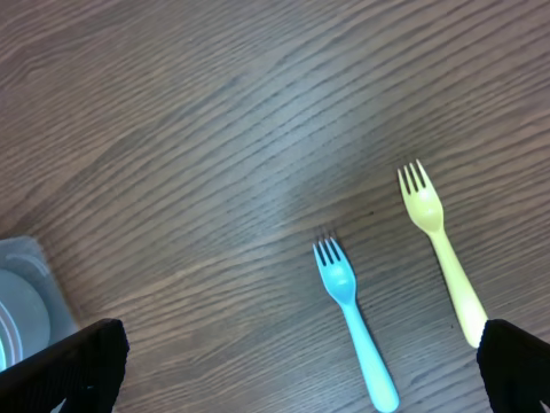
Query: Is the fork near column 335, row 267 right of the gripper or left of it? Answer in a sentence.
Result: With the gripper as reference, the fork near column 335, row 267 sits to the right.
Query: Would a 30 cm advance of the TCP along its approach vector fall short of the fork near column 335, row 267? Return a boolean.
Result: False
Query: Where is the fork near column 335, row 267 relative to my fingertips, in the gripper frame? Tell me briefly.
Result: You'd move 2.9 cm right, 9.6 cm down and 17.6 cm forward.
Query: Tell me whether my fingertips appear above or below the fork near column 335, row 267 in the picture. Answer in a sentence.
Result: In the picture, the fingertips are below the fork near column 335, row 267.
